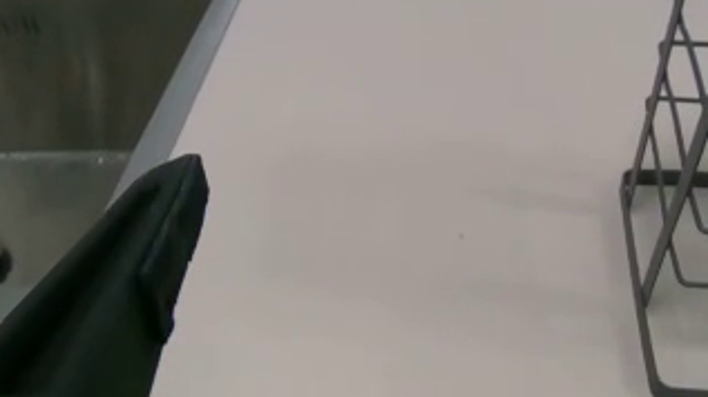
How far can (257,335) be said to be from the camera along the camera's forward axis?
35.9cm

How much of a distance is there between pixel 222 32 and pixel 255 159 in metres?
0.163

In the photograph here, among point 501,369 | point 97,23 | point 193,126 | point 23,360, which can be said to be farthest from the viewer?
point 97,23

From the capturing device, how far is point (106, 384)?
0.092 metres

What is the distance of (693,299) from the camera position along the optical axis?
1.147 feet

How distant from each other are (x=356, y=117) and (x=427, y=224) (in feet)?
0.370

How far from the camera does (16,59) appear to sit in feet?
2.284

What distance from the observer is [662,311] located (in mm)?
347

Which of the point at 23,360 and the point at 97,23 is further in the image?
the point at 97,23

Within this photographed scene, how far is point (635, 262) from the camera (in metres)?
0.367

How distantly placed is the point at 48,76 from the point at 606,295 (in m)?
0.553

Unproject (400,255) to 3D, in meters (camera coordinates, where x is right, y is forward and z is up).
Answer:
(0.026, 0.391, -0.031)

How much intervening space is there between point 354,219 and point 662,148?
19.9cm

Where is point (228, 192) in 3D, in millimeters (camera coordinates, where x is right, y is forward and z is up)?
(-72, 441, 3)

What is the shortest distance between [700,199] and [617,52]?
169mm

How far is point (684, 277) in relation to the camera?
36.0cm

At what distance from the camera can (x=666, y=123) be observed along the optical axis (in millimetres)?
461

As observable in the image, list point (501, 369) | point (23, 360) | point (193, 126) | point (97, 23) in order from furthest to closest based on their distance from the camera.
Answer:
point (97, 23)
point (193, 126)
point (501, 369)
point (23, 360)

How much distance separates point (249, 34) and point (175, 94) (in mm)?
90

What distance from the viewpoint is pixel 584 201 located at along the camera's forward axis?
41.1 cm

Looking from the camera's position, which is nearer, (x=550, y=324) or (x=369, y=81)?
(x=550, y=324)

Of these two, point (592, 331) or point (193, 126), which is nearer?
point (592, 331)

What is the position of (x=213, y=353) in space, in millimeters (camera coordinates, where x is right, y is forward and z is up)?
(-66, 353, -74)
